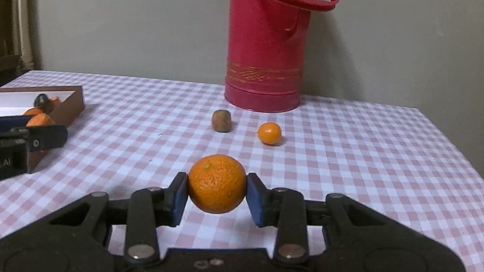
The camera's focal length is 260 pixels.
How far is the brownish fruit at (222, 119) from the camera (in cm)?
37.9
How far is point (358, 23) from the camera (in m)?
0.481
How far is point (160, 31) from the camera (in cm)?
60.6
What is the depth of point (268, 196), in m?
0.102
